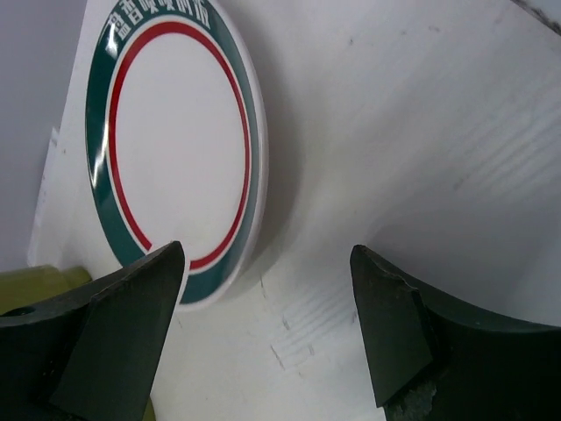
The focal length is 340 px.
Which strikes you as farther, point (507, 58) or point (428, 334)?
point (507, 58)

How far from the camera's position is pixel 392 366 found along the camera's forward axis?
0.316ft

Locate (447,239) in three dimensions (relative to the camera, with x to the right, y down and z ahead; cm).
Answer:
(6.2, 0.9, 12.8)

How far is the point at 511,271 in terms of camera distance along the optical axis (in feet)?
0.379

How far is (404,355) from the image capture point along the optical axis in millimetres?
87

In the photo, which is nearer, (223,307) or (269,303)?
(269,303)

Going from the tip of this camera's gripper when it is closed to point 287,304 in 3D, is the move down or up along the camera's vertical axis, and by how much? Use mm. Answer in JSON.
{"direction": "down", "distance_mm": 31}

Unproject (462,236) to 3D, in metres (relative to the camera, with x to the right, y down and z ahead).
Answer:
(0.066, 0.007, 0.124)

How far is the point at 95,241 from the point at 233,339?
220mm

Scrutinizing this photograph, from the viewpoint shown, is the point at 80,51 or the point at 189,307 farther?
the point at 80,51

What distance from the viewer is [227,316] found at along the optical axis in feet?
0.730

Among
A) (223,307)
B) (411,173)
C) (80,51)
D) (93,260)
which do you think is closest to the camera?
(411,173)

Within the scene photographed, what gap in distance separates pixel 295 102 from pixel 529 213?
106 millimetres

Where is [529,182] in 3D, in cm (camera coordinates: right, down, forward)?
(8.0, -1.1, 10.9)

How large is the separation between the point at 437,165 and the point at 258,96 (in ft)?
0.267

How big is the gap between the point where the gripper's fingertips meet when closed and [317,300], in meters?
0.042

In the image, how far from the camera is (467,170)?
0.120 meters

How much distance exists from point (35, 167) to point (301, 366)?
46.4 cm

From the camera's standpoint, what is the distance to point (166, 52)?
0.220 metres

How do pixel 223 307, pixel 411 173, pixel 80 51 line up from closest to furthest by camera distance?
pixel 411 173
pixel 223 307
pixel 80 51

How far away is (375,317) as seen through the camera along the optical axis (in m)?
0.113

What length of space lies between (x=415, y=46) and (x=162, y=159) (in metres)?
0.178

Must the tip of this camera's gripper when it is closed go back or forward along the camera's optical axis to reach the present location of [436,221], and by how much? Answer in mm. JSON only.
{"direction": "back", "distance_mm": 20}

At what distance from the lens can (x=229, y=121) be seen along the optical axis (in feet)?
0.617

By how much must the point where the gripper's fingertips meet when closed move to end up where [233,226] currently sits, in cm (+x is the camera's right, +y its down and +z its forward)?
(-2.0, -1.0, 4.4)

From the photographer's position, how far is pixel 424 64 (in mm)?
124

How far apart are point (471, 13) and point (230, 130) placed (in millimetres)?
120
